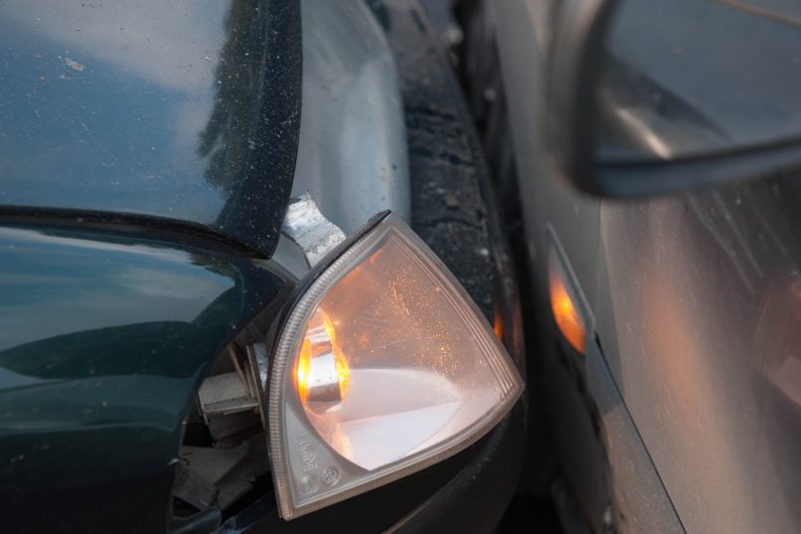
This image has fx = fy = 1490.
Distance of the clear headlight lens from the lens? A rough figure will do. 1078 mm
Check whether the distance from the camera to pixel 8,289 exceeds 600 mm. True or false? True
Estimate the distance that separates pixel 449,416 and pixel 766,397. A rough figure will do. 262 mm
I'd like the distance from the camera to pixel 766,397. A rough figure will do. 922 mm
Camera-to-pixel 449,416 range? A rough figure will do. 1092 mm
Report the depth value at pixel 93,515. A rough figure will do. 956 mm
